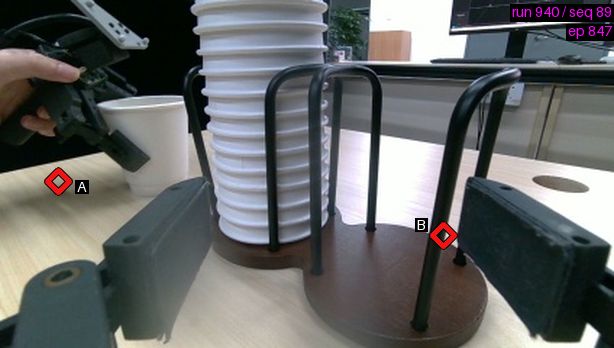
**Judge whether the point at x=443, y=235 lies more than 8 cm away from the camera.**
Yes

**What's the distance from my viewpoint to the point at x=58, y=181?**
37.5 cm

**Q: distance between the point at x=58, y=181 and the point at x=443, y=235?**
43.1 cm

